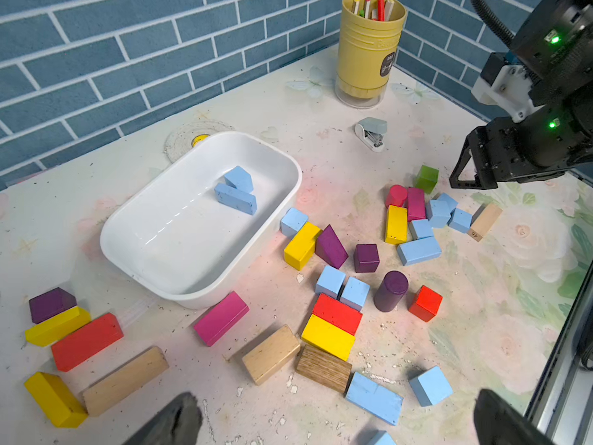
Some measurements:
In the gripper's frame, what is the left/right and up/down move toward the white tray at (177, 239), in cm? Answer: left 22.0 cm, down 9.7 cm
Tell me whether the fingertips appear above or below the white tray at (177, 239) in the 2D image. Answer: below
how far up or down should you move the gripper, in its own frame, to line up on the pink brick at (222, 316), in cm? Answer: down 14.7 cm
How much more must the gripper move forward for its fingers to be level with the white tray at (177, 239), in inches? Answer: 11.3 in
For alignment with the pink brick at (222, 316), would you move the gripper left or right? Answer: left
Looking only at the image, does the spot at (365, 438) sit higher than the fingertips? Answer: no
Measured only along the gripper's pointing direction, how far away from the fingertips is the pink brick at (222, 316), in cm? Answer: 19.7 cm
